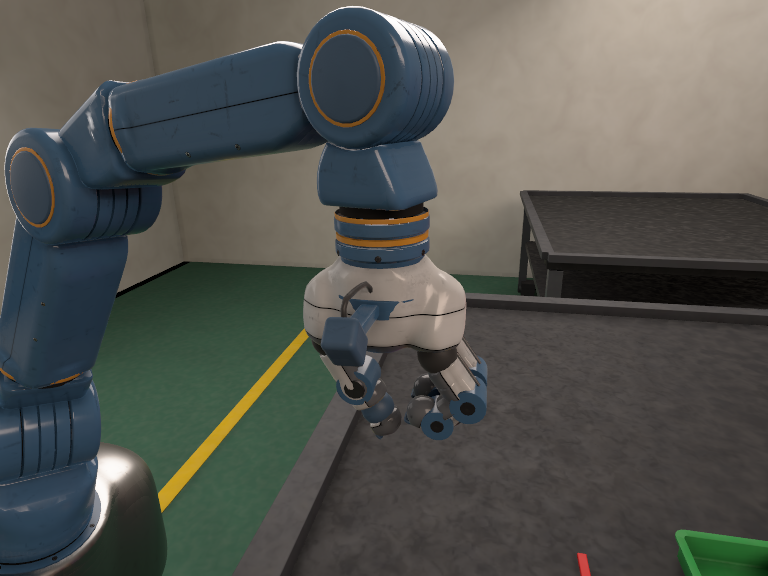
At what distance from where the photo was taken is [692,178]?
14.682ft

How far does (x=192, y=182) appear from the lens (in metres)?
5.52

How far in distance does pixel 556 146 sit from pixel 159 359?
3.89 m

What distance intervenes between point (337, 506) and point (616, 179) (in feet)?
14.82

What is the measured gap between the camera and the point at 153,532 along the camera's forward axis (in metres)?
0.81

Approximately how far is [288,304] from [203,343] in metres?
0.94

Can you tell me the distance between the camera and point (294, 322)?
4064mm

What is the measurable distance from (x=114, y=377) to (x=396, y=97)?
11.667 feet

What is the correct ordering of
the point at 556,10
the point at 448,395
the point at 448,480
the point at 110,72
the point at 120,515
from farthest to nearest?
the point at 110,72
the point at 556,10
the point at 448,480
the point at 120,515
the point at 448,395

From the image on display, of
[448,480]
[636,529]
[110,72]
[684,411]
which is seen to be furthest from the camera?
[110,72]

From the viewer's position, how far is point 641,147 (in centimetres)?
447.8

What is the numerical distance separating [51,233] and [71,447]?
0.999ft

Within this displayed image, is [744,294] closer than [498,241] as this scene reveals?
Yes

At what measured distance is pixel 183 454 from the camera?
2480 mm

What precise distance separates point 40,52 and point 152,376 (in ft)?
9.20

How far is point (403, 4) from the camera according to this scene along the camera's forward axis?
177.06 inches

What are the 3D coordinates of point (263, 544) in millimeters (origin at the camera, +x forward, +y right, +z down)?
(865, -213, 454)

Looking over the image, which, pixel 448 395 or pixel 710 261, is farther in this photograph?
pixel 710 261

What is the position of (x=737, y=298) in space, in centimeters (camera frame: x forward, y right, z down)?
(304.8, 220.4, 6.5)

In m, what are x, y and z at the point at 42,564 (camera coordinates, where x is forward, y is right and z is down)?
(0.606, -0.423, 0.343)

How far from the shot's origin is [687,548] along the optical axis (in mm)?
832

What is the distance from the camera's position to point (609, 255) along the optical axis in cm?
237.3

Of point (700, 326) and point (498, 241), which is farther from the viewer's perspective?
point (498, 241)
